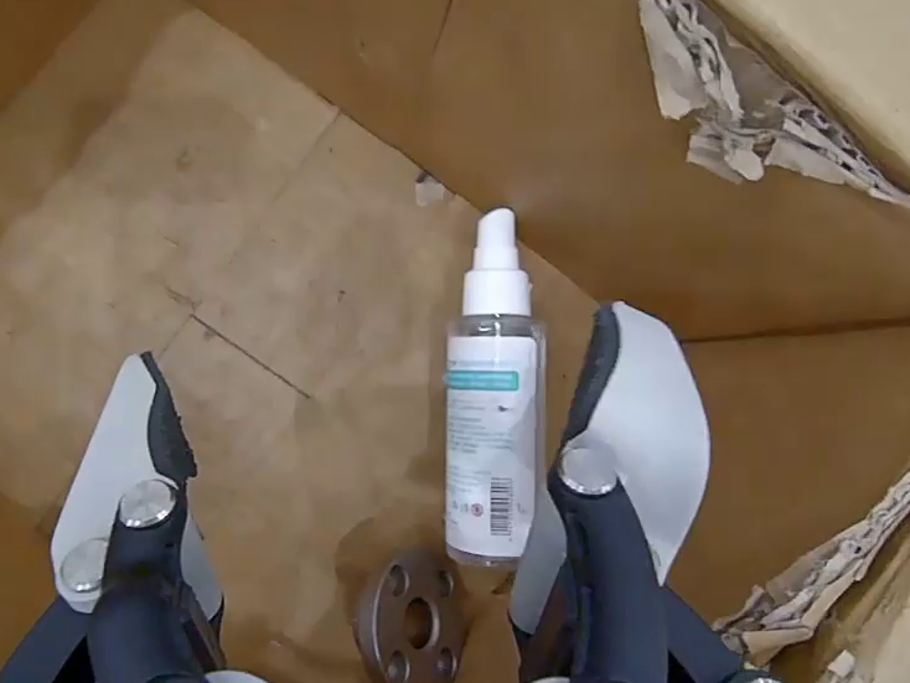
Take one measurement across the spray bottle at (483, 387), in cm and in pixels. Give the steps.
True size ~ 3.8 cm
Edge pixels: (445, 387), (544, 388)
Apparent size = sqrt((544 - 445)**2 + (388 - 387)**2) = 99 px
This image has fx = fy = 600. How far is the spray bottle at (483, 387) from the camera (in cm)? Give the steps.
Depth = focal length * true size / apparent size = 600 * 3.8 / 99 = 23.0 cm
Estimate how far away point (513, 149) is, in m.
0.20
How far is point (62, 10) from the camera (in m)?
0.24
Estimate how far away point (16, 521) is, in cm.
23.6
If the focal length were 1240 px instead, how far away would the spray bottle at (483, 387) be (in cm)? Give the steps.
Depth = focal length * true size / apparent size = 1240 * 3.8 / 99 = 47.6 cm
